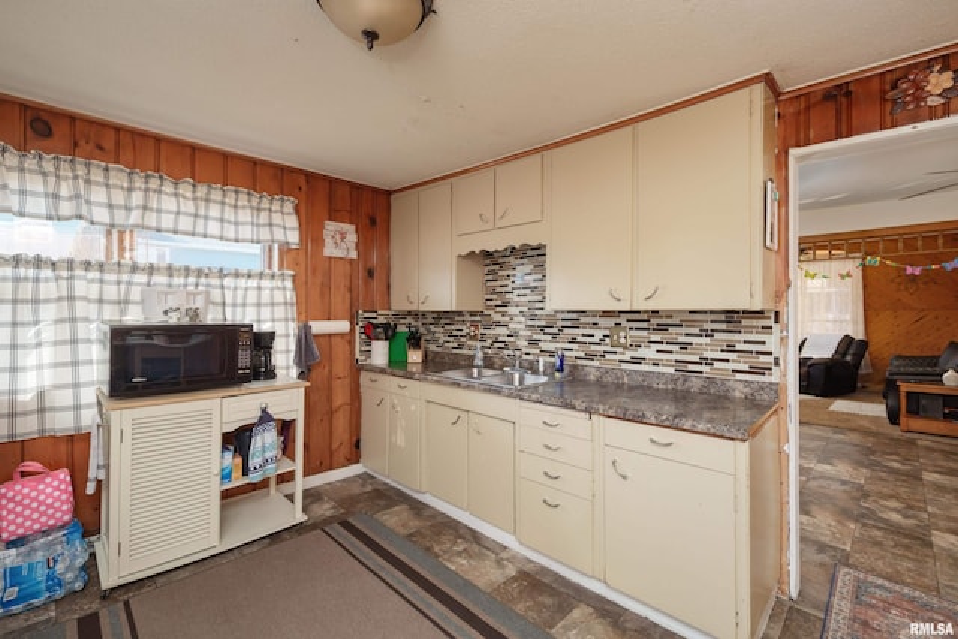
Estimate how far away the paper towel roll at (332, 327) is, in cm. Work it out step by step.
Opposite edges: (311, 327), (350, 327)
Physical span: about 29.5 cm
Span in the image = 350 - 311 = 39 px
Focal length: about 420 px
Distance from the camera = focal length * physical span / span in the image = 420 * 29.5 / 39 = 317.7 cm
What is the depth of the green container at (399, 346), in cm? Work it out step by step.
Opposite edges: (399, 330), (397, 363)
Physical span: about 27.9 cm
Span in the image = sqrt((399 - 397)^2 + (363 - 330)^2) = 33 px
Distance from the camera = focal length * physical span / span in the image = 420 * 27.9 / 33 = 355.1 cm
